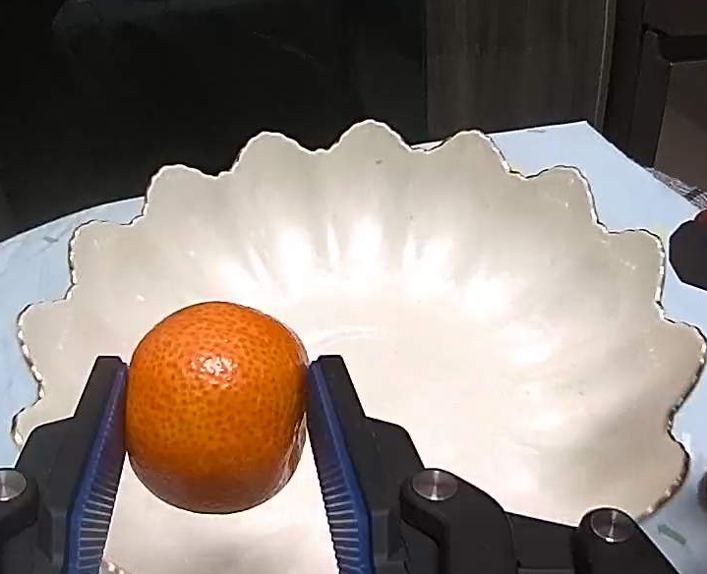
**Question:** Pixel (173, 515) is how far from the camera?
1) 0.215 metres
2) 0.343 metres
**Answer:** 1

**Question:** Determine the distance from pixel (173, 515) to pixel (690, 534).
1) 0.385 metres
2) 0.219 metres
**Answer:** 2

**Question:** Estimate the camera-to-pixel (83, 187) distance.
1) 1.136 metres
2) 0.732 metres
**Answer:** 2

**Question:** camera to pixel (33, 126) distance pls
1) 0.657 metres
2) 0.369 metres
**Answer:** 1

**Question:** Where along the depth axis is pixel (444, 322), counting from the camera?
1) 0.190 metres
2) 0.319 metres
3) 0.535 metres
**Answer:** 2

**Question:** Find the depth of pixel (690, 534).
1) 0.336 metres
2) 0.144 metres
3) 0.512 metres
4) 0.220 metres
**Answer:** 4

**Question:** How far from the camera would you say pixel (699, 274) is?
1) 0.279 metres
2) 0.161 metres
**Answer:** 2

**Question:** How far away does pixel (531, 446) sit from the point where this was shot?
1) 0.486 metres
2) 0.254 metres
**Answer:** 2

